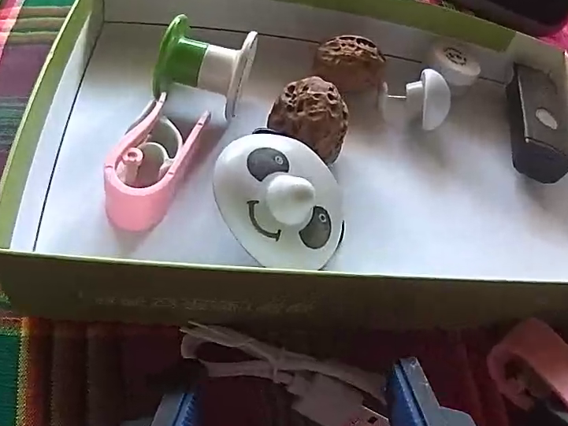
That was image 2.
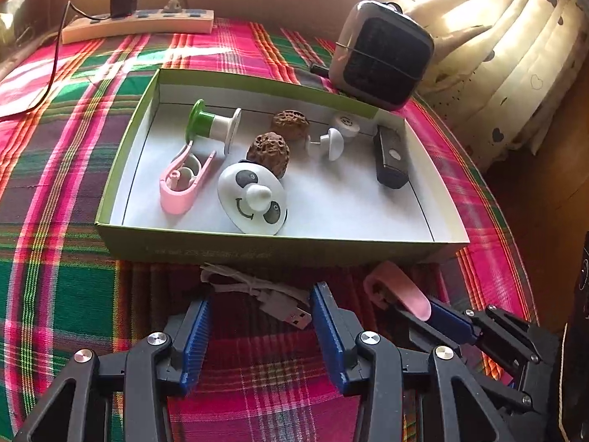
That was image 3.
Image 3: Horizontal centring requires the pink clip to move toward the right.
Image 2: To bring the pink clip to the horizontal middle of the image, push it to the right.
